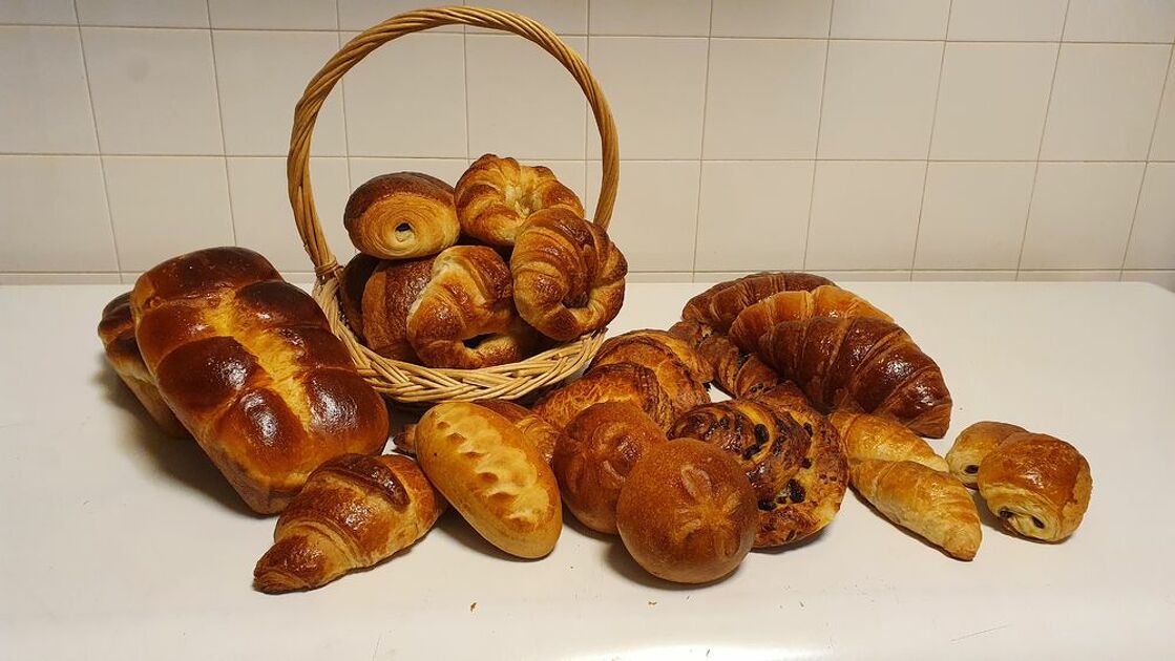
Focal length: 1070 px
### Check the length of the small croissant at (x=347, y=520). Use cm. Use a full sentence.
The maximum extent of the small croissant at (x=347, y=520) is roughly 12.7 cm.

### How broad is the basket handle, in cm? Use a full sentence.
The width across the basket handle works out to 23.5 cm.

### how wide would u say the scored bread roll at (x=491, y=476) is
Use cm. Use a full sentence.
Side to side, the width of the scored bread roll at (x=491, y=476) is about 6.4 cm.

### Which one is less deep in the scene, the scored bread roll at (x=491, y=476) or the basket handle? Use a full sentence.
Of the scored bread roll at (x=491, y=476) and the basket handle, the lower depth value goes to the scored bread roll.

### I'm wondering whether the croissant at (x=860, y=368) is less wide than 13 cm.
Yep

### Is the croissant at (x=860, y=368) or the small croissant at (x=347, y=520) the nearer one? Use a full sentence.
Checking the croissant at (x=860, y=368) against the small croissant at (x=347, y=520), the one with less depth is the small croissant.

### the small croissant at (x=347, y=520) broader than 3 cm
Yep

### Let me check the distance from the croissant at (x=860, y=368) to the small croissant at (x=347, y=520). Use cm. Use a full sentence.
The straight-line distance between the croissant at (x=860, y=368) and the small croissant at (x=347, y=520) is 40.6 cm.

